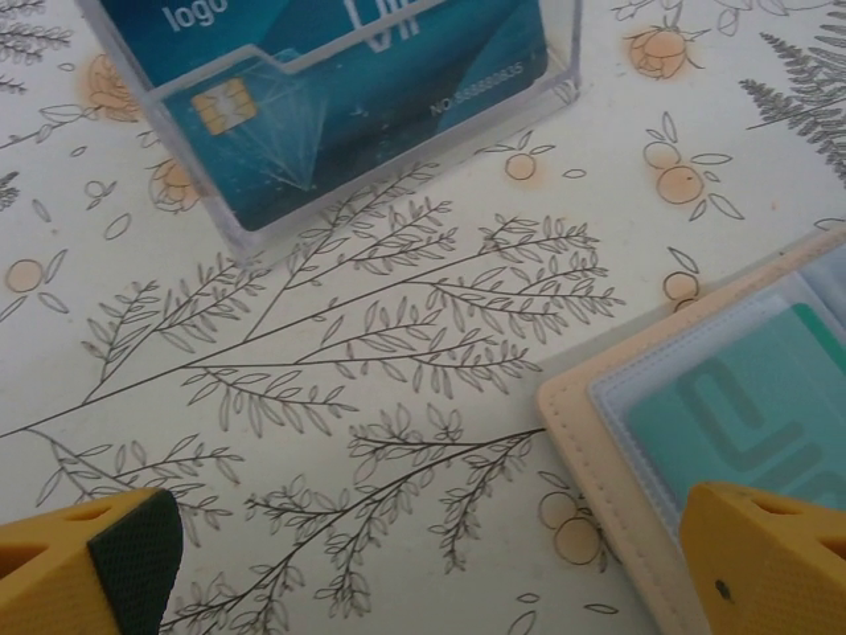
1. From the tips of the fingers, how far is it to the teal credit card at <754, 417>?
(1) 8 cm (2) 4 cm (3) 17 cm
1
2. How far into the scene is the card holder at <795, 294>, counting from the camera?
(1) 8 cm (2) 37 cm (3) 13 cm (4) 22 cm
3
3. Relative to where the hand is now, is the card holder at <795, 294> left or right?
(1) left (2) right
2
